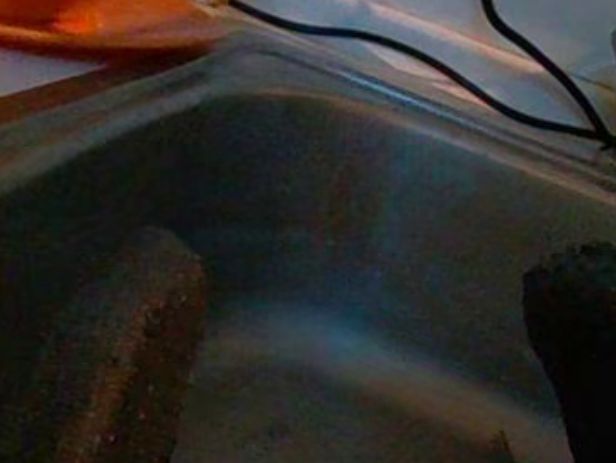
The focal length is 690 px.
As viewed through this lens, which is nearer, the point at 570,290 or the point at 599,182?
the point at 570,290

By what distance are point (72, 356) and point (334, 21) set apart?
1.461 feet

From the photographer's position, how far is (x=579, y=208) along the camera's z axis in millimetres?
397

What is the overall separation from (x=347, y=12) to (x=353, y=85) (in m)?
0.096

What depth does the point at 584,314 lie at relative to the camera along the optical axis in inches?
3.33

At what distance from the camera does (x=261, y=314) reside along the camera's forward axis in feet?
1.381

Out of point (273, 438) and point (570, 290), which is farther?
point (273, 438)

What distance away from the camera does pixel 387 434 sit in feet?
1.341

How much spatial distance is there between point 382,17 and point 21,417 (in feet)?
1.489

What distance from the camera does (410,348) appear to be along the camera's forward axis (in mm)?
438

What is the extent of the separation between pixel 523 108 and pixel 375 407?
225 mm

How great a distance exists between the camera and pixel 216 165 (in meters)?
0.350

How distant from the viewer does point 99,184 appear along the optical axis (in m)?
0.256

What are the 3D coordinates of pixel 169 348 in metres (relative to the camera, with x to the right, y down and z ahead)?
(-0.016, 0.013, 0.079)

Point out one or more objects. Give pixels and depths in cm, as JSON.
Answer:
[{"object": "sink basin", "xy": [341, 242], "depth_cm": 42.3}]

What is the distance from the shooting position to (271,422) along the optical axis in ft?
1.282

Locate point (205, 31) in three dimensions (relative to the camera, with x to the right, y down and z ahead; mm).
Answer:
(-53, -102, 343)
